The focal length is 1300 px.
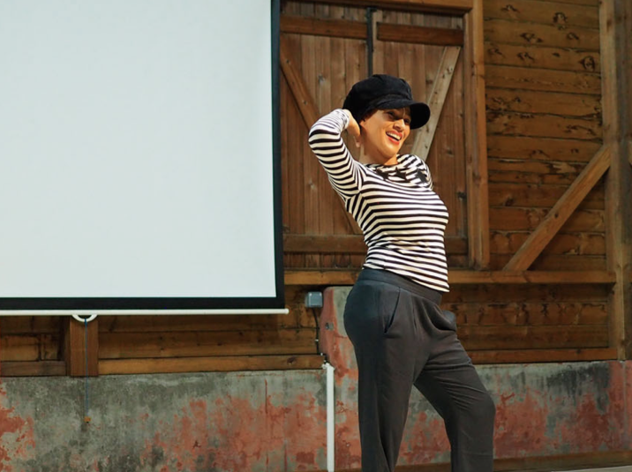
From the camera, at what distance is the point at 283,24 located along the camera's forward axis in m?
7.74

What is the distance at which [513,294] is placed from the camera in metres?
8.45

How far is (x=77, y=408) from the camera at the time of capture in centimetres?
687

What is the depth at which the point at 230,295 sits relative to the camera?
7240 millimetres

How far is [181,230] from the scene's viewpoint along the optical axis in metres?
7.15

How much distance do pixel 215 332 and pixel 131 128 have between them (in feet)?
4.17

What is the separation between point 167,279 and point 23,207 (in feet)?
2.82

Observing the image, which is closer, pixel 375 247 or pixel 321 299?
pixel 375 247

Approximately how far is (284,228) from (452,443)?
356 centimetres

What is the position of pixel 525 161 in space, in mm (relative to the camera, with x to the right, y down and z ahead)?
(1379, -493, 8554)

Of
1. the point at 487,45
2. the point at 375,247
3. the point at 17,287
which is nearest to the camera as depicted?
the point at 375,247

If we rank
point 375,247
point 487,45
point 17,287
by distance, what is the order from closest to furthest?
point 375,247, point 17,287, point 487,45

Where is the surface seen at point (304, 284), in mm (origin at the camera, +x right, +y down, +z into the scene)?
(-65, 285, 7618)

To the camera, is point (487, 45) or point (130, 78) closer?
point (130, 78)

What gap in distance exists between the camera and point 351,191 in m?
4.17

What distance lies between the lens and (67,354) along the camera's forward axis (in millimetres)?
6978

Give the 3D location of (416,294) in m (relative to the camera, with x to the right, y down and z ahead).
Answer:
(0.32, 0.19, 4.18)

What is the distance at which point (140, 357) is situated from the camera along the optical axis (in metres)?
7.26

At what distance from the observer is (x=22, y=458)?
22.0ft

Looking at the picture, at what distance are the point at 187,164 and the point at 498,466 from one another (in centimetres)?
270

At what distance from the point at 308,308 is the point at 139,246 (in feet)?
4.01

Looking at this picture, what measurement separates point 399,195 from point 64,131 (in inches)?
125

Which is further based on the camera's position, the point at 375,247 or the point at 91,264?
the point at 91,264
